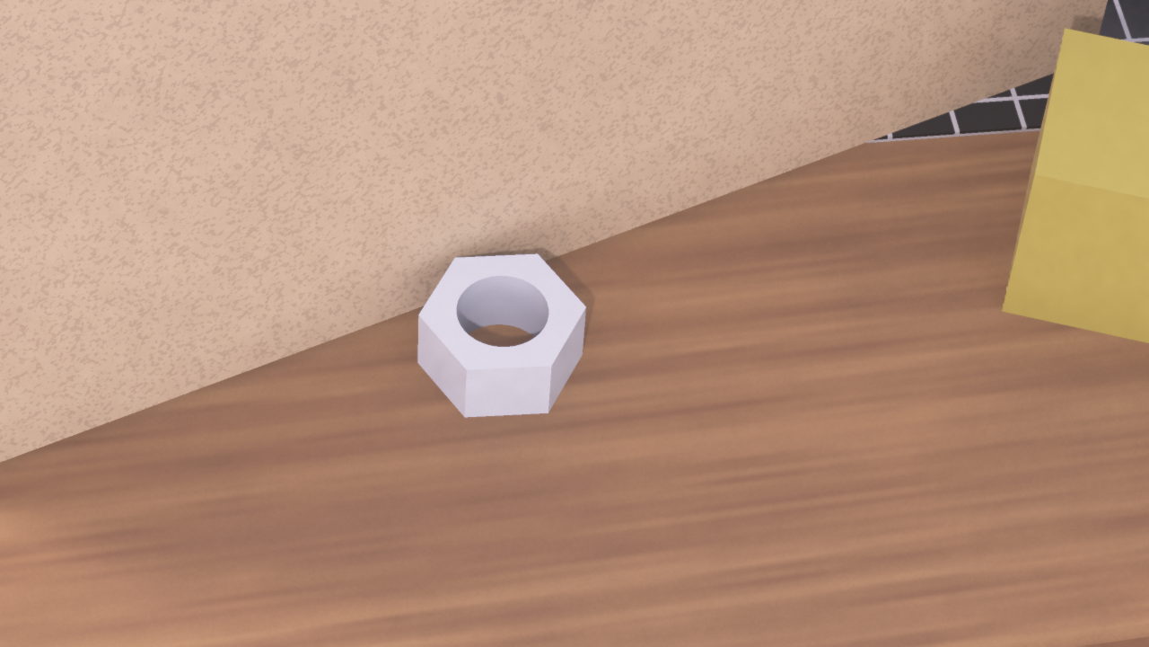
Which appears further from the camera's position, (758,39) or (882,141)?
(882,141)

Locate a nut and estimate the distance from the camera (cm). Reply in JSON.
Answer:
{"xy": [505, 302], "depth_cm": 70.4}

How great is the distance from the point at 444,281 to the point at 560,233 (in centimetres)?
3.5

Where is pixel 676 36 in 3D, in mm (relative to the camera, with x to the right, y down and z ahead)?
(22, -62, 684)

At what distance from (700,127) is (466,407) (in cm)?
8.5

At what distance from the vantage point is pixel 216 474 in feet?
2.229

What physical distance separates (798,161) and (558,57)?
0.305ft

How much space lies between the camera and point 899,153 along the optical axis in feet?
2.461

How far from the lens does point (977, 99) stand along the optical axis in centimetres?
75.9

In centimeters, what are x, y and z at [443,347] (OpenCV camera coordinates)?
(-2.8, 0.5, 68.5)

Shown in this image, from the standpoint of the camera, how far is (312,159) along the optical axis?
2.147 ft

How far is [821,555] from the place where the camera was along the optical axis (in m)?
0.674

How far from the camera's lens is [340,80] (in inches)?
25.22

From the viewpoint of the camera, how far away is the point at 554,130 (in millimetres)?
687

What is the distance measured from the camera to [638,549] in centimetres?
67.2

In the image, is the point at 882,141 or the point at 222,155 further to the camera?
the point at 882,141

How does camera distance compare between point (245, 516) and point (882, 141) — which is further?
point (882, 141)

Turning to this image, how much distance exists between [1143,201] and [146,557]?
0.228 m
